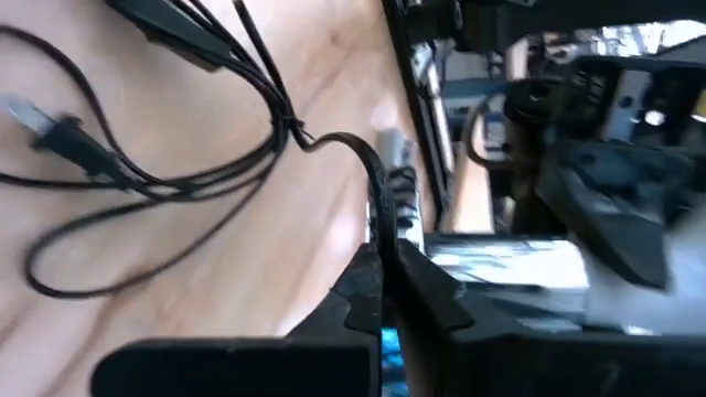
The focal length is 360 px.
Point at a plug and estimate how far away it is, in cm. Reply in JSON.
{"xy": [62, 138], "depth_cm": 15.0}
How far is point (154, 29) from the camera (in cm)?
17.0
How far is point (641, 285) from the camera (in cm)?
13.1
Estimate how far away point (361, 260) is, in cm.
8.7
